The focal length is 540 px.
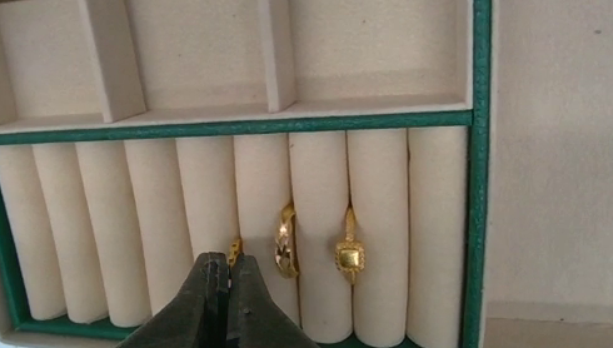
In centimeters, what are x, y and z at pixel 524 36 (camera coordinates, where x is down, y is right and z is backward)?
(-3.3, 5.2, -13.8)

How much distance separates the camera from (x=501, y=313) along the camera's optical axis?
0.16 metres

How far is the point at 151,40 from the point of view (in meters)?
0.16

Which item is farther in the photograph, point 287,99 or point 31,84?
point 31,84

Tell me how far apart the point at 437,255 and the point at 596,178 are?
0.146 feet

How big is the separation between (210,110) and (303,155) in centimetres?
3.1

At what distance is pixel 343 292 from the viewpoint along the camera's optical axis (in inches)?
5.95

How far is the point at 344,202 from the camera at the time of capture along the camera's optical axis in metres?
0.14

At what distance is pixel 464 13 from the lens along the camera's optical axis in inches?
4.95

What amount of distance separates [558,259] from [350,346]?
6.1 centimetres

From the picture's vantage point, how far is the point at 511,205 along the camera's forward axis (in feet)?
0.49

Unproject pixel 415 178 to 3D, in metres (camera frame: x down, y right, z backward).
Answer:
(0.001, 0.027, -0.139)

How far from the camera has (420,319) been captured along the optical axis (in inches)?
5.85

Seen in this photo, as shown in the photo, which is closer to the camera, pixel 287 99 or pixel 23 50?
pixel 287 99

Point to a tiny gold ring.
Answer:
[235,250]

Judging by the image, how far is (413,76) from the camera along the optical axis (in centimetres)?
14.4

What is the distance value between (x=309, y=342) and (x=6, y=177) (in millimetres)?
124
